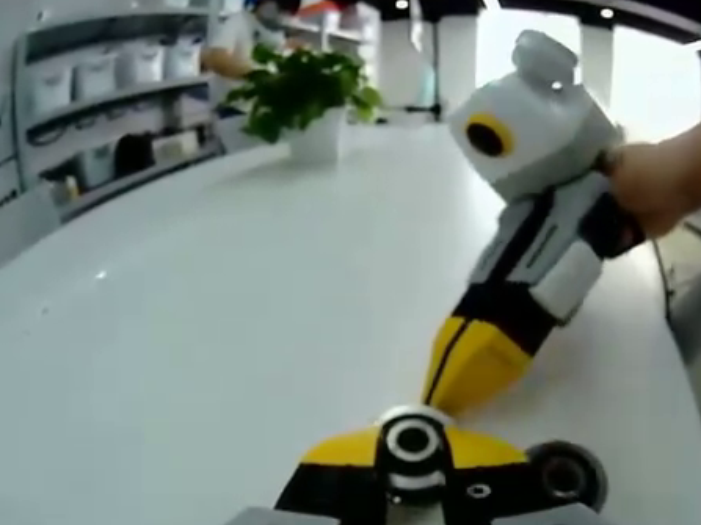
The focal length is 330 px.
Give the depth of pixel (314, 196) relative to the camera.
504 mm
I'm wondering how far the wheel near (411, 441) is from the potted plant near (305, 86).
694 mm
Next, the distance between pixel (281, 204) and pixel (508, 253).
381 mm
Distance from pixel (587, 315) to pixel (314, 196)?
408 mm
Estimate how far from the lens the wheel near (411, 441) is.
108 mm
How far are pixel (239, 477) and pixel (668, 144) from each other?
294 mm
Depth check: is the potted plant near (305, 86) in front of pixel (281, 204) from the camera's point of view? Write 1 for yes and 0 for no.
0
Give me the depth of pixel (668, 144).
121 mm
